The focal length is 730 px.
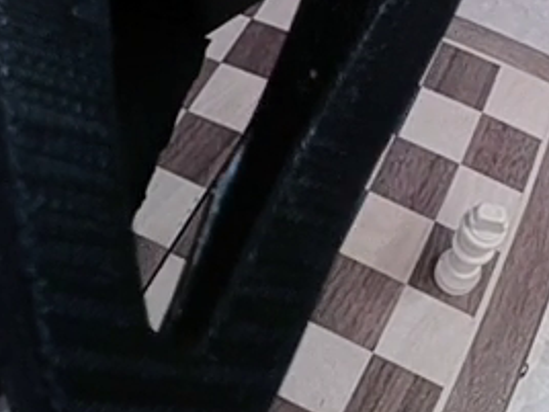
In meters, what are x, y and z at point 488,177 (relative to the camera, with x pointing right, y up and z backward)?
(0.091, 0.013, -0.300)

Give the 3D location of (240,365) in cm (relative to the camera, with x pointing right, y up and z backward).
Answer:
(-0.2, -1.2, -5.4)

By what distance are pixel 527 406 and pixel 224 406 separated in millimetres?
258

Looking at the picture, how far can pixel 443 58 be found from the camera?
1.083ft

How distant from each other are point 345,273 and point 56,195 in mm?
241

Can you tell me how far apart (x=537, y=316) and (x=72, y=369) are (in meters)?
0.256

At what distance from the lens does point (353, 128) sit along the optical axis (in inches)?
2.33

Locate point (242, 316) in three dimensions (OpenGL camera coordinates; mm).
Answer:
(-2, -8, -53)

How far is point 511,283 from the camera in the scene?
27.8 centimetres

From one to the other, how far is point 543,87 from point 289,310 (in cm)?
30.3

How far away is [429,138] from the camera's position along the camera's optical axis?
0.309 meters

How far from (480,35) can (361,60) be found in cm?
30.2

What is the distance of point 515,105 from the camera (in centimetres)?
31.8

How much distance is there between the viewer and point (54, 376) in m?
0.046

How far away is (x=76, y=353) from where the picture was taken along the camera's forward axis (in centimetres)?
4.6

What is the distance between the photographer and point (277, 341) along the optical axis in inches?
2.20

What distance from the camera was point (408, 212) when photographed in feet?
0.960

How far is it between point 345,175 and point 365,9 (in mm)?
15
